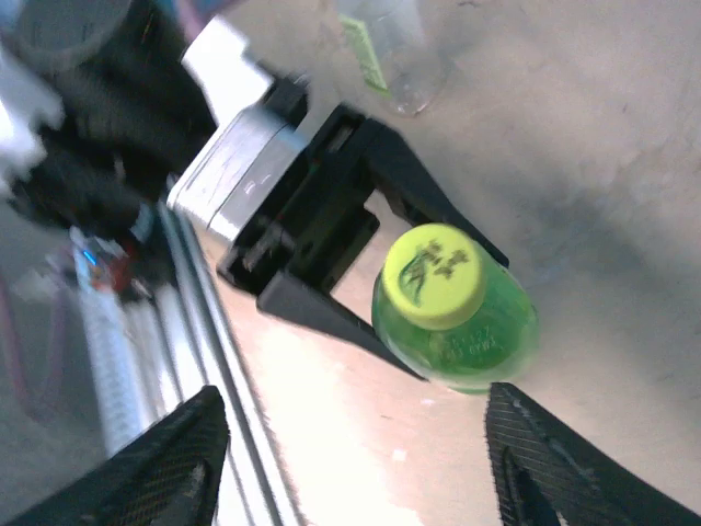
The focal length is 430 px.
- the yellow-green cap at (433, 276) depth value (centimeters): 12.6
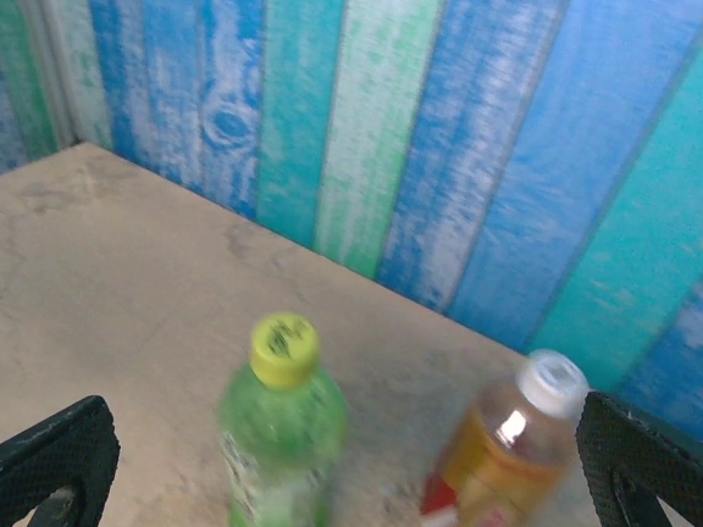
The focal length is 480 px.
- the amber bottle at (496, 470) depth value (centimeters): 28.2
